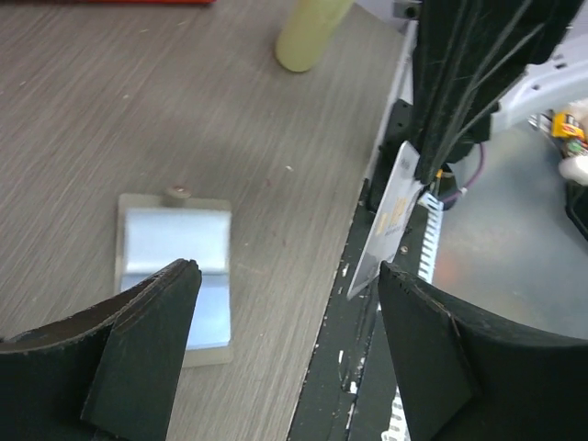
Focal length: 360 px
Operator: is pixel x=200, y=24 closer than 20 centimetres to the camera
Robot: No
Operator: checking depth order, pixel x=107, y=281 or pixel x=466, y=107 nearer the camera?
Robot: Pixel x=466, y=107
Operator: Depth estimate for pixel x=233, y=389, please.
Robot: 33.1 centimetres
Operator: Quick check: how far is pixel x=200, y=24 from pixel x=351, y=402?
Robot: 47.6 centimetres
